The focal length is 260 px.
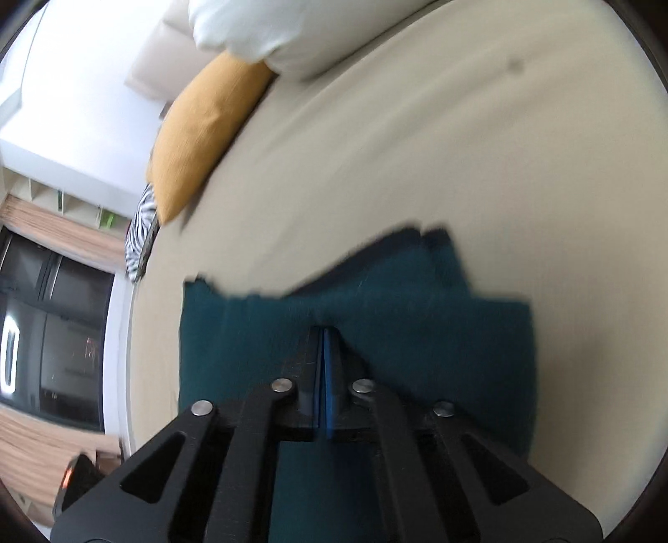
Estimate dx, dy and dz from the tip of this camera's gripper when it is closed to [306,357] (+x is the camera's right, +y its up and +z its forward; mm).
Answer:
(-10, 3, -30)

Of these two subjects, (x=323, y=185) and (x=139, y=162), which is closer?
(x=323, y=185)

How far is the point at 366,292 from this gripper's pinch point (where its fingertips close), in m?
0.032

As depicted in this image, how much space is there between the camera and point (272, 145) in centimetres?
26.7

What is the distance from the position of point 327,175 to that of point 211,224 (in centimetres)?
22.1

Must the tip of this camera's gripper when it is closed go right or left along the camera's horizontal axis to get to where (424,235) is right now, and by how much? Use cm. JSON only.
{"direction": "right", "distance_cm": 4.5}

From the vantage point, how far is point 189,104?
0.399m

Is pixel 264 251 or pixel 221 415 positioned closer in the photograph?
pixel 221 415

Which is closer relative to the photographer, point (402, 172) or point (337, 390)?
point (337, 390)

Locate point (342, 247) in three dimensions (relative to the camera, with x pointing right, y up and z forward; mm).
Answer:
(8, 15, 153)

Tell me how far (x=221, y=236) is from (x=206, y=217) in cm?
9.6

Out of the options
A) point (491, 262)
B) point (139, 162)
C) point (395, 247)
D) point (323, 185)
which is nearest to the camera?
point (491, 262)

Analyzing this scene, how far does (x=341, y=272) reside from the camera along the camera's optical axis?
0.482ft

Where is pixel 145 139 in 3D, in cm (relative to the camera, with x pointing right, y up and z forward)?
(-144.1, 105.3, 146.1)

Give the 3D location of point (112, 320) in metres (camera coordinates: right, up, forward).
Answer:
(-2.162, -0.469, 1.891)

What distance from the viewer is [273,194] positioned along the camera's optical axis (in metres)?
0.229

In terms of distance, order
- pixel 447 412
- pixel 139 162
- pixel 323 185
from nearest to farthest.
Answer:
pixel 447 412, pixel 323 185, pixel 139 162

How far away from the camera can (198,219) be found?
1.280 feet

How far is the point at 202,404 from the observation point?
0.068 m

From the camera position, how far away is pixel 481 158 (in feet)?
0.345

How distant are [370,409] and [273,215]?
184 millimetres

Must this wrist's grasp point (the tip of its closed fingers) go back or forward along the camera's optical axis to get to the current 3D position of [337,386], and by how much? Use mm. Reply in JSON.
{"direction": "back", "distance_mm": 47}

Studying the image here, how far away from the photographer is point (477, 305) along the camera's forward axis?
0.094 meters

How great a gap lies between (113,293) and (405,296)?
2925 millimetres

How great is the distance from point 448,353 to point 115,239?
9.449 ft

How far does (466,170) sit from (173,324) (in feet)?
1.372

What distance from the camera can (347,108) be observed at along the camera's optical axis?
189 mm
